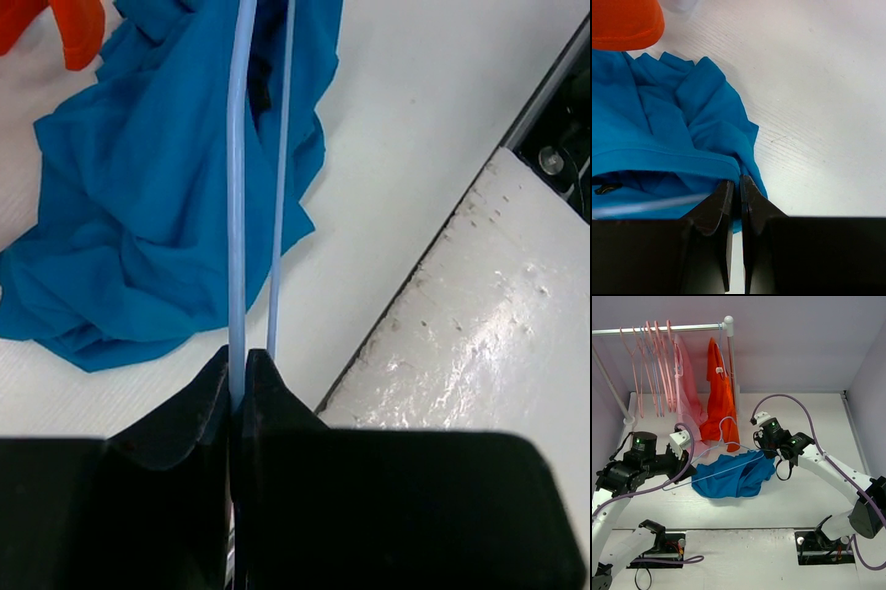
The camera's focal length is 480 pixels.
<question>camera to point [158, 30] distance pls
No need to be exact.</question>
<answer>Roughly 360 mm</answer>
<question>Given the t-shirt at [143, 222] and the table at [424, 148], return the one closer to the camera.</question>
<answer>The t-shirt</answer>
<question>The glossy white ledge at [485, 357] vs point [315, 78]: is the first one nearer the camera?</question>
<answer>Nope</answer>
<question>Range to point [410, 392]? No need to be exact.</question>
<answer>Roughly 432 mm</answer>
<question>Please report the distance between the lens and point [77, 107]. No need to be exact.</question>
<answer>Roughly 334 mm</answer>
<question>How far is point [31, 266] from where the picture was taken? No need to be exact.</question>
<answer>Roughly 294 mm</answer>
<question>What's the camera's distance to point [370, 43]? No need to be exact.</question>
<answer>Roughly 455 mm</answer>
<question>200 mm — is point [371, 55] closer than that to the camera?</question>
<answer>Nope</answer>
